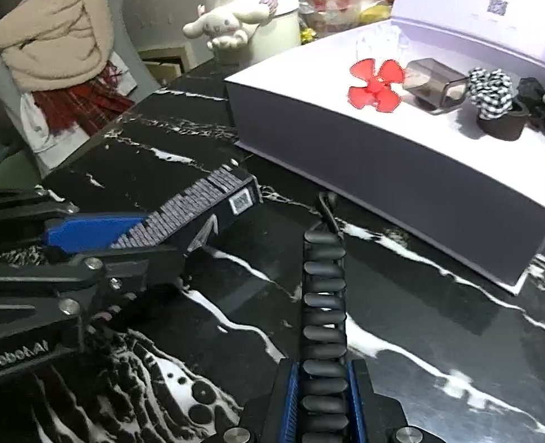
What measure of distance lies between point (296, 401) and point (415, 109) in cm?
26.4

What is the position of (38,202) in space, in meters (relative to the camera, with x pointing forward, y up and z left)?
(0.154, 0.016, 0.125)

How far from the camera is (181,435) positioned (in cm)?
12.9

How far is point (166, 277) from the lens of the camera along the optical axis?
6.19 inches

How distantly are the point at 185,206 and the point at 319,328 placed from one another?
3.71 inches

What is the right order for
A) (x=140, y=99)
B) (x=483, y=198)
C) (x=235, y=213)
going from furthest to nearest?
(x=140, y=99), (x=235, y=213), (x=483, y=198)

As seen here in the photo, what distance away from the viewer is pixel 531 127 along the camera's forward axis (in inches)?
9.49

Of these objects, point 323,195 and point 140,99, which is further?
point 140,99

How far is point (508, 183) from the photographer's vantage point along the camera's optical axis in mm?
120

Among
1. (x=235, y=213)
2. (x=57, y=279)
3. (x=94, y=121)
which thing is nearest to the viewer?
(x=57, y=279)

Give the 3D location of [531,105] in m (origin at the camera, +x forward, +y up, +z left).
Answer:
(0.229, 0.114, -0.218)

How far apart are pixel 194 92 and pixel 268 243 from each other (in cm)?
26.2

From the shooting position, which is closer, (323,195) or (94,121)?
(323,195)

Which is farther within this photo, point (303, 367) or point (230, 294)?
point (230, 294)

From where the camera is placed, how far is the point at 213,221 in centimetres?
16.8

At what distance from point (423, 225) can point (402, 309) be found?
50 millimetres

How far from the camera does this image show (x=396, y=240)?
182 mm

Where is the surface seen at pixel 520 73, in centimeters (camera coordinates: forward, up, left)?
(24.5, 15.4, -22.4)

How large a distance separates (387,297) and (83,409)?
0.171 meters

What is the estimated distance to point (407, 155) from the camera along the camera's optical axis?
15.6 cm

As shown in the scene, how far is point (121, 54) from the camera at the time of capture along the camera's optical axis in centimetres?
84.3

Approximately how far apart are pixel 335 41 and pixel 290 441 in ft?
1.023

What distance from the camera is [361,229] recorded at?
19.2 centimetres
